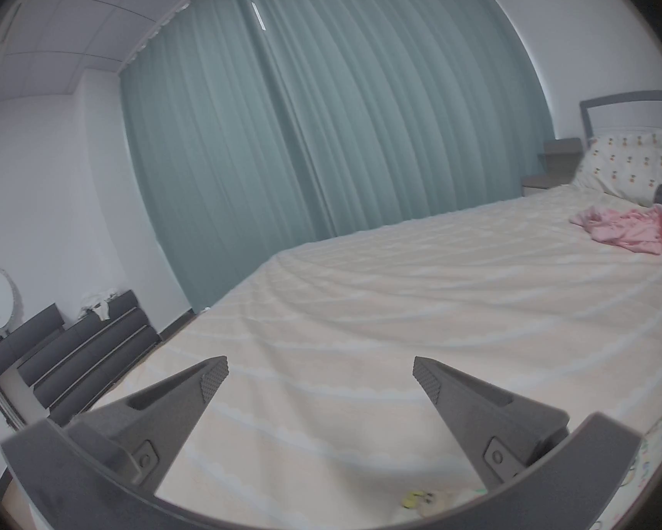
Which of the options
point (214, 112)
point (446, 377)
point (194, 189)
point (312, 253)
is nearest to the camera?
point (446, 377)

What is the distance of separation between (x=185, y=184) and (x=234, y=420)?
5.634 ft

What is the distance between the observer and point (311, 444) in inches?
6.43

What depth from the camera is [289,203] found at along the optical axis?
3.955 feet

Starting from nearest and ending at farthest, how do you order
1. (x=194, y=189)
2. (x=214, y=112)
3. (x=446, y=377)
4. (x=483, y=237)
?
(x=446, y=377)
(x=483, y=237)
(x=214, y=112)
(x=194, y=189)

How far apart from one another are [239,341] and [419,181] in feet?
3.808

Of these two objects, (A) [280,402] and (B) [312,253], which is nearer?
(A) [280,402]

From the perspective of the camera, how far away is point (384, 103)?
910 millimetres

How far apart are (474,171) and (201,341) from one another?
1.492 m

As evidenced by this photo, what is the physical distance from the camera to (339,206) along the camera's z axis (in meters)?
1.179

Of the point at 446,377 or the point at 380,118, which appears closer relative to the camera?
the point at 446,377

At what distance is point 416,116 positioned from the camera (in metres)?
0.913

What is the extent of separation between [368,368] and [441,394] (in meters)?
0.195

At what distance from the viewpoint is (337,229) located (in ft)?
4.041

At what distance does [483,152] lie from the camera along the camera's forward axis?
910mm

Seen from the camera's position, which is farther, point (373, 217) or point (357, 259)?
point (373, 217)

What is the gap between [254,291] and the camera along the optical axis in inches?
25.92

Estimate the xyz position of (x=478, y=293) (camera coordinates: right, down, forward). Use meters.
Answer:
(0.256, 0.049, 0.300)

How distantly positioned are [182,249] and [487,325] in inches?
80.46

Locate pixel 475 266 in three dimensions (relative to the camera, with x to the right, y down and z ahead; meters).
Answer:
(0.310, 0.004, 0.376)

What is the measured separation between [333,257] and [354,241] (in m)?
0.170

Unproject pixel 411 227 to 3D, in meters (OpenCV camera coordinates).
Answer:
(0.336, -0.156, 0.802)

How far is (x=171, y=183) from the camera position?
1305 millimetres
